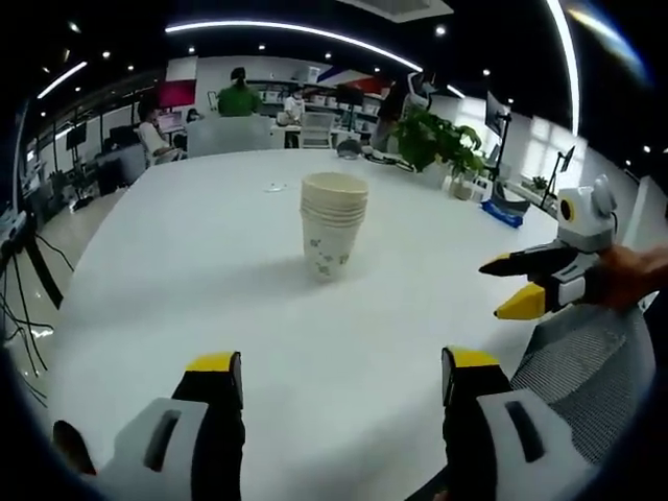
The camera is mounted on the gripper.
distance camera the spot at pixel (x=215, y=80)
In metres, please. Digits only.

3.10

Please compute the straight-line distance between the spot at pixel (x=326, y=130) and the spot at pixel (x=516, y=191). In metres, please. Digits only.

3.16

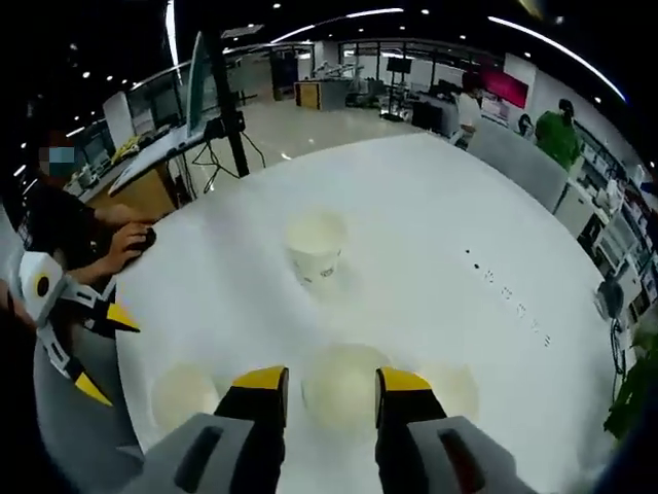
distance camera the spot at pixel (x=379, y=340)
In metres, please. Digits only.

0.25

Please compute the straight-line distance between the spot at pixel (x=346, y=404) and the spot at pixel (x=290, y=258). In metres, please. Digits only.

0.22

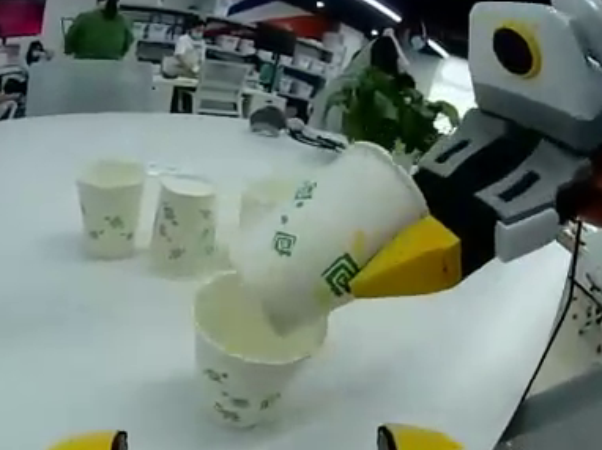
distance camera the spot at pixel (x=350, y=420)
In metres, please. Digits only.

0.22

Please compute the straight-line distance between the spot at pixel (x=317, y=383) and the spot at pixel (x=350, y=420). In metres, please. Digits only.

0.04

